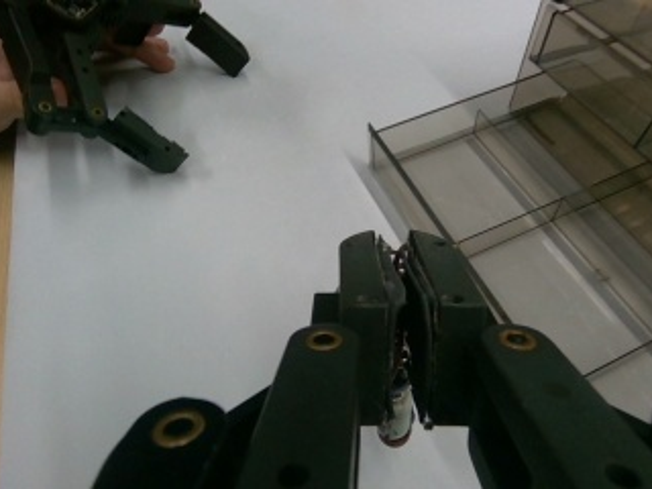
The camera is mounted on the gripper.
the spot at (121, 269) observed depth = 0.227 metres
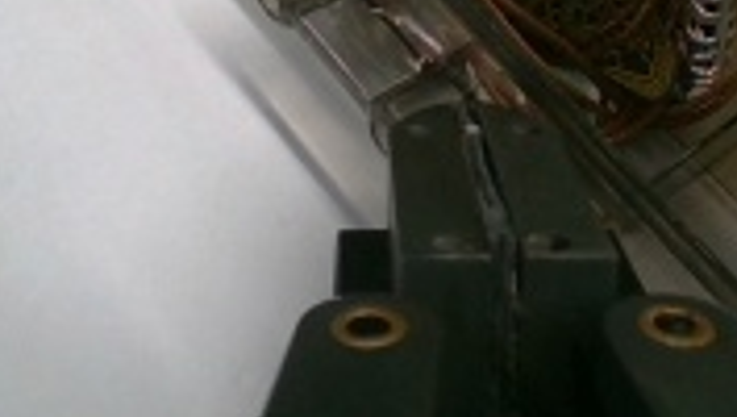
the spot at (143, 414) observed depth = 0.112 metres
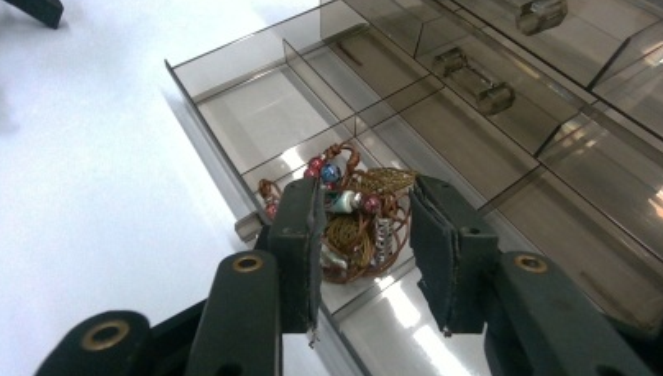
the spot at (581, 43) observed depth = 0.106 metres
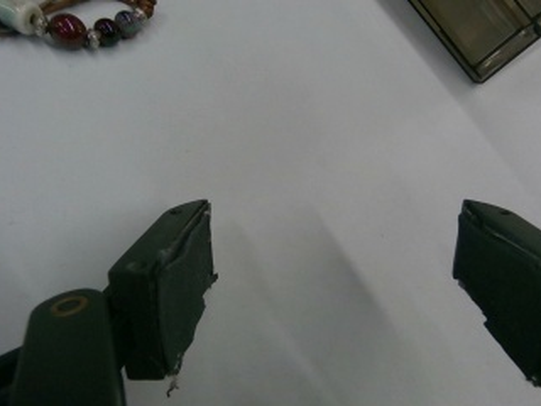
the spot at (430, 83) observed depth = 0.176 metres
